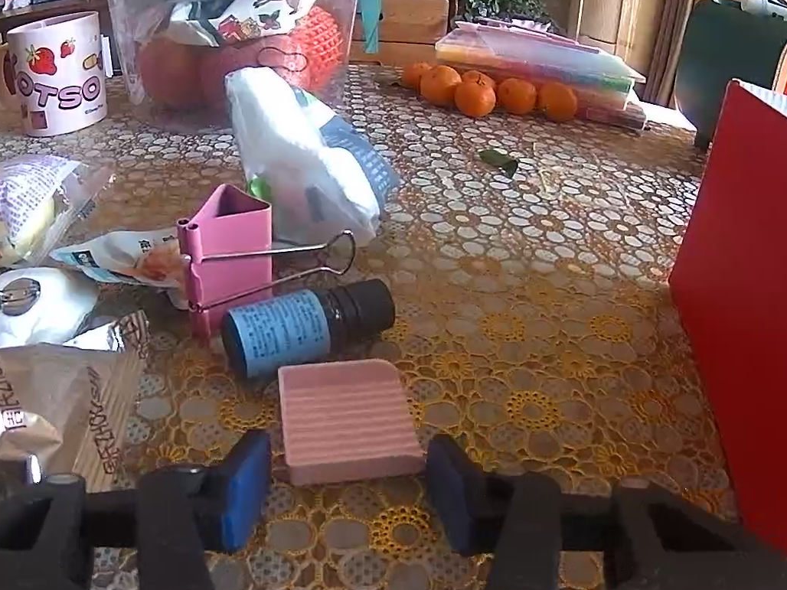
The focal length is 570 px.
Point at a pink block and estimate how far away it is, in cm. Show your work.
Position in the image: (348, 427)
Edge pixels: (283, 427), (410, 413)
Size in pixels = sqrt((410 - 283)^2 + (427 - 413)^2) = 128 px
Actual size ≈ 3.7 cm
Depth = focal length * actual size / size in pixels = 570 * 3.7 / 128 = 16.5 cm
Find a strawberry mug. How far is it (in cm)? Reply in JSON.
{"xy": [47, 64], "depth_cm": 37.6}
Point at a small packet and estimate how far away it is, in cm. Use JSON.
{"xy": [17, 206], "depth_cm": 22.9}
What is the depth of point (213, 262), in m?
0.20
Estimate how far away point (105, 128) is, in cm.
42.2
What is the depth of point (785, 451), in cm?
13.2
